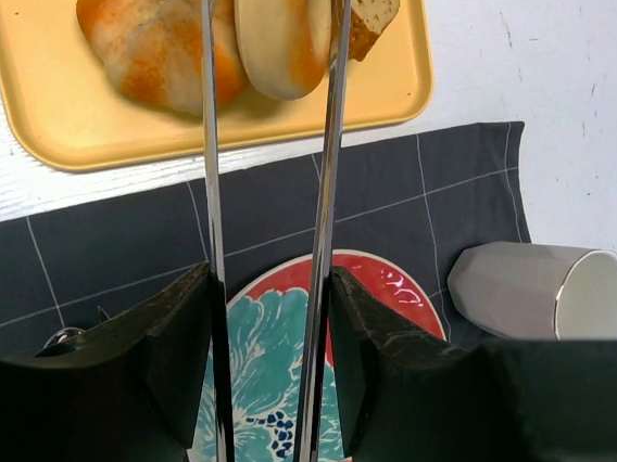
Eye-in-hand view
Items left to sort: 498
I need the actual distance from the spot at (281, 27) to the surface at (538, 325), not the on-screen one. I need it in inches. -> 9.9 inches
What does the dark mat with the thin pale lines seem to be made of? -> It seems to be made of fabric.
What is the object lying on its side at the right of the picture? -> A grey cup
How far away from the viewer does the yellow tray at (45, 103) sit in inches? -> 9.7 inches
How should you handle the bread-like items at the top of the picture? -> Grip gently to avoid squashing them
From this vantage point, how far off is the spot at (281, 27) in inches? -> 8.3 inches
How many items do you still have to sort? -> You still have 498 items to sort.
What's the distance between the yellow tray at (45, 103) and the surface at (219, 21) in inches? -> 4.7 inches
